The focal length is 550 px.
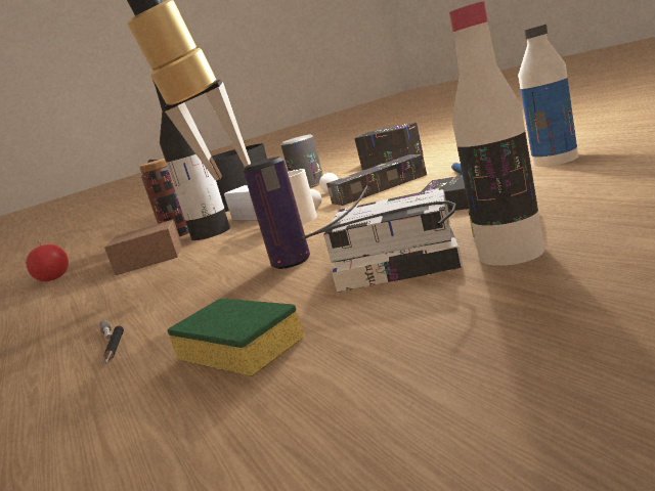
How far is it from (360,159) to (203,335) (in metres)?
0.86

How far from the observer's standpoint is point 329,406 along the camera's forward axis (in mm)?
369

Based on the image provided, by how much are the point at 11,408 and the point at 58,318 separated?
26.3 centimetres

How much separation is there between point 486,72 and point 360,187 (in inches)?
19.21

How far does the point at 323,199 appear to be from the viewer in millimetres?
1050

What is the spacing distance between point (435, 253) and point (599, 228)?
6.34 inches

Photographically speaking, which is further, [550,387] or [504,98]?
[504,98]

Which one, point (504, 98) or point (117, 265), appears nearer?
point (504, 98)

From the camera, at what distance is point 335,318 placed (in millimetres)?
505

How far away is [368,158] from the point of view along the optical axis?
1245mm

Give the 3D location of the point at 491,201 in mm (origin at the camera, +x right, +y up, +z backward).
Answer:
(147, 40, -510)

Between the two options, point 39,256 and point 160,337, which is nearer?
point 160,337

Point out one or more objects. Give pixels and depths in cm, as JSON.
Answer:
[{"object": "box", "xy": [377, 179], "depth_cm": 97.8}, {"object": "bottle", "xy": [191, 182], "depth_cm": 96.0}, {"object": "can", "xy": [276, 212], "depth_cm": 66.6}]

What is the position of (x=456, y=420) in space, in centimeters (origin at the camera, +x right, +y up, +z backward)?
(7.4, -10.1, -32.3)

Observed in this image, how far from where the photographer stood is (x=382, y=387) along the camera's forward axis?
376mm

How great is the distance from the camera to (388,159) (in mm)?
1220

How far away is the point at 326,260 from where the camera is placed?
2.231 feet

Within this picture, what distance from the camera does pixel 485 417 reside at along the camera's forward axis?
1.051 feet
